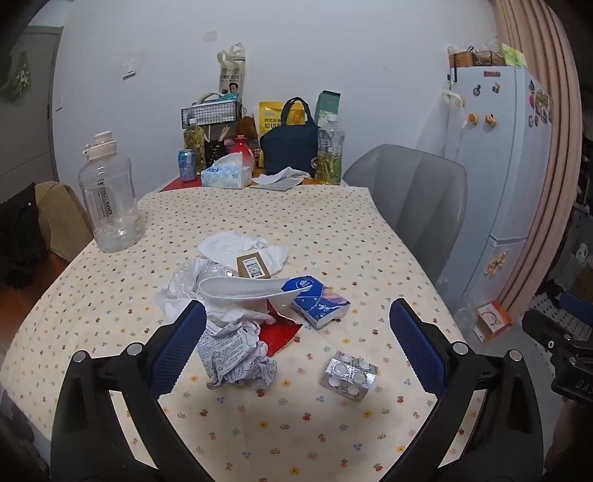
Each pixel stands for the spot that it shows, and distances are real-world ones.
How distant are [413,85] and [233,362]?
136.7 cm

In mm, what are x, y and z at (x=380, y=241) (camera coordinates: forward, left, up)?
(414, -159, -8)

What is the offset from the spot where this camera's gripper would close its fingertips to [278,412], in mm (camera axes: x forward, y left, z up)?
(23, 15, -116)

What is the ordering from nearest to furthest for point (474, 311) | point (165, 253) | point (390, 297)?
point (390, 297) < point (165, 253) < point (474, 311)

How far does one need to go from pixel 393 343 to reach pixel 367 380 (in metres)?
0.082

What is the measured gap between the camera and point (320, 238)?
16.41 inches

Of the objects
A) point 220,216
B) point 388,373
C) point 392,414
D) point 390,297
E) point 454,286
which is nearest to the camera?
point 392,414

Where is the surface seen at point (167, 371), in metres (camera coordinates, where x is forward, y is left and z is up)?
(0.063, 0.047, -0.048)

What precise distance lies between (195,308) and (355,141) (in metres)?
1.155

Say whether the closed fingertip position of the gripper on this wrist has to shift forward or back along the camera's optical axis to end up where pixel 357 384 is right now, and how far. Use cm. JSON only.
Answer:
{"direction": "forward", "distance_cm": 2.5}

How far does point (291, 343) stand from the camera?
0.731ft

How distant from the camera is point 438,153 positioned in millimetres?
1067

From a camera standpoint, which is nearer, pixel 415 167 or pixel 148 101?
pixel 415 167

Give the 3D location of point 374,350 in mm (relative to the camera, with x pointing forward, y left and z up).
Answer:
(213, -83, -121)

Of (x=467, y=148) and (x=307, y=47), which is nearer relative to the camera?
(x=307, y=47)

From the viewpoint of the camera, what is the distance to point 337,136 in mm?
654

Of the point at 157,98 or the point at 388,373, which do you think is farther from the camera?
the point at 157,98

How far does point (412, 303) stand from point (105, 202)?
1.750 feet

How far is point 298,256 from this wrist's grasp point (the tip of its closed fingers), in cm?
23.4

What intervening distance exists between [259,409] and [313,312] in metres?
0.117

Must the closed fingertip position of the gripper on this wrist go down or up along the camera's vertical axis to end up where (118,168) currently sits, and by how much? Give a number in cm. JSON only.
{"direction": "up", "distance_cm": 16.0}

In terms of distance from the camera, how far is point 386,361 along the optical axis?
0.655ft

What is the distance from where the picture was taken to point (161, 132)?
937 millimetres

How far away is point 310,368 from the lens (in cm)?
19.6

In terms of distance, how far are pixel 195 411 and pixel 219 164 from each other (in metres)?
0.647

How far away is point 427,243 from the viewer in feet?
2.024

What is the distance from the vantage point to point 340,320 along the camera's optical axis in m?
0.253
